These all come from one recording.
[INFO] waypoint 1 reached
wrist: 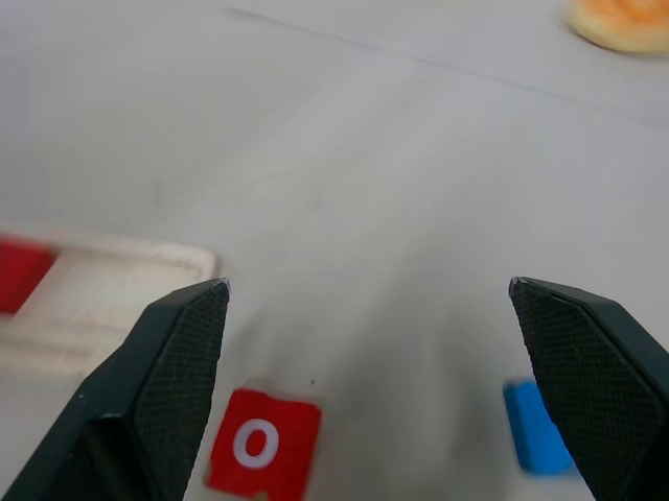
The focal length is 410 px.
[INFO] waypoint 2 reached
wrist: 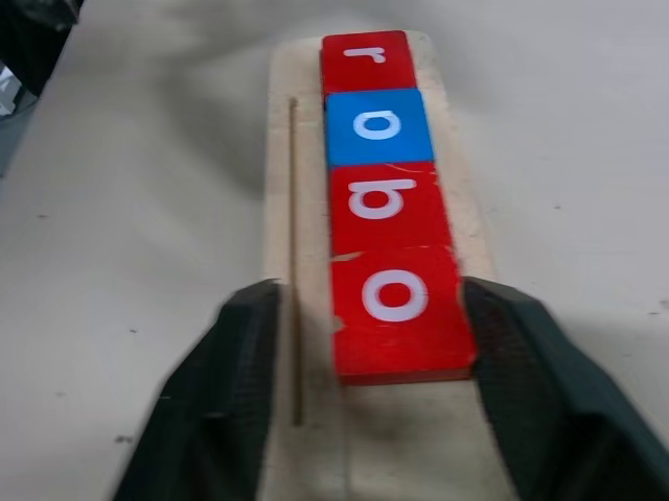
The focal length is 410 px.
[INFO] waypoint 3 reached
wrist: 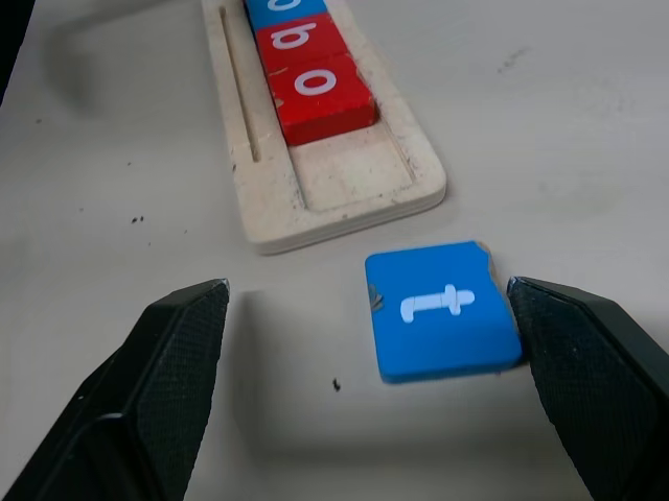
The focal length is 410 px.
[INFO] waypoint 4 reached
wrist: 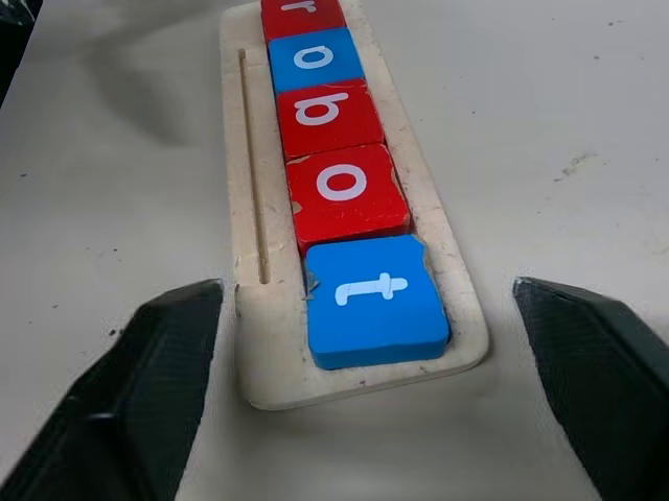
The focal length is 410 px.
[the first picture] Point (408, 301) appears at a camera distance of 16.1 centimetres.
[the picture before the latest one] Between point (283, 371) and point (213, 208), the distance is 5.7 centimetres.
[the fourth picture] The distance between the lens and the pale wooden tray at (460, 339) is 9.8 centimetres.
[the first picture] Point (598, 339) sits 7.0 centimetres from the camera.
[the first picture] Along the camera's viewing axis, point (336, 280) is 16.7 centimetres out.
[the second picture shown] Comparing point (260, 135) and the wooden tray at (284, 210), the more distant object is point (260, 135).
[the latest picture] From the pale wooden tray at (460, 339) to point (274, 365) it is 4.4 centimetres.
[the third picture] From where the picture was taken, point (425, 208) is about 11.7 centimetres away.
